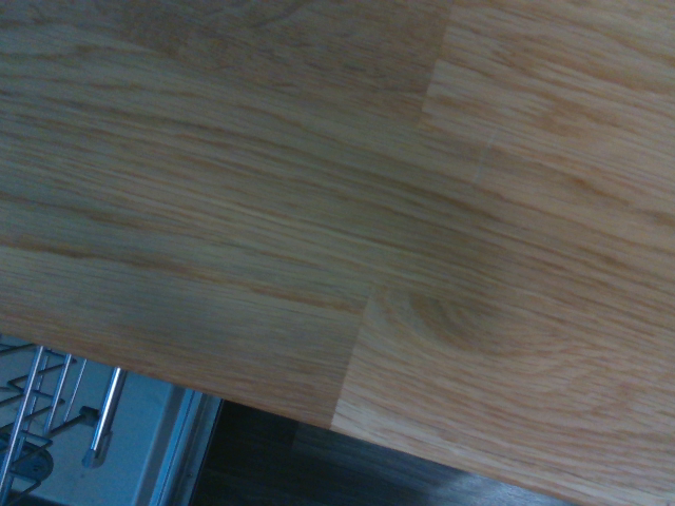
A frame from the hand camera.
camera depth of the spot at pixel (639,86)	0.21m
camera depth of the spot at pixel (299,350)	0.21m
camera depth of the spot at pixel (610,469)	0.20m
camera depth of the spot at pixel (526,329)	0.21m
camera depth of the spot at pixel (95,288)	0.21m
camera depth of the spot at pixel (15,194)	0.21m
